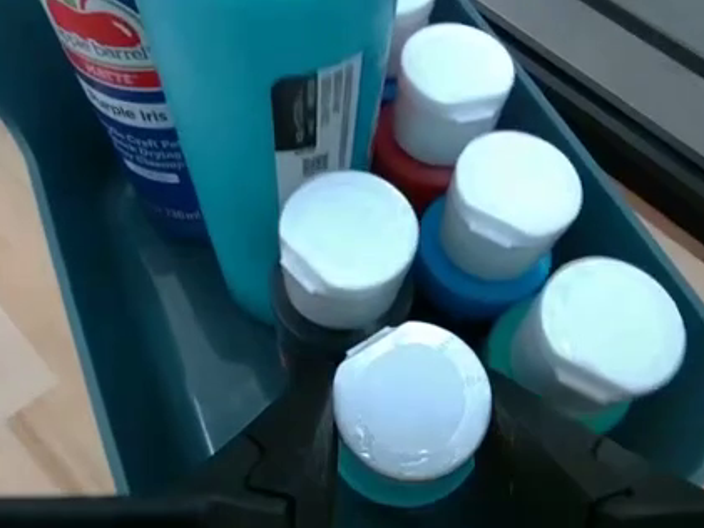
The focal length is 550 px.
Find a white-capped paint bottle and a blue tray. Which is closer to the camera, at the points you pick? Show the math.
White-capped paint bottle: pixel (408, 395), depth ≈ 8.4 cm
Blue tray: pixel (79, 326), depth ≈ 14.4 cm
Comparison: 8.4 < 14.4
Closer: white-capped paint bottle
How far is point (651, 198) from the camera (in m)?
0.240
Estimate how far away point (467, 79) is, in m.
0.123
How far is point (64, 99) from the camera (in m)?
0.182
